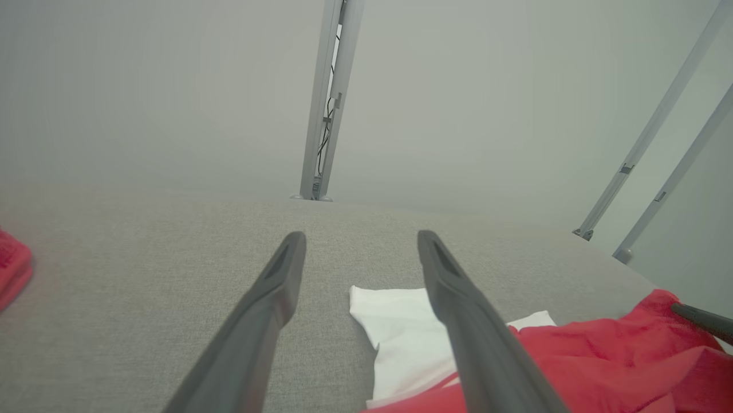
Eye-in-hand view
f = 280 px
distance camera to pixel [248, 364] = 2.4 inches
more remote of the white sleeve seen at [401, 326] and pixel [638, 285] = pixel [638, 285]
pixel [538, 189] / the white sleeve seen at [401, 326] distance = 34.7 inches
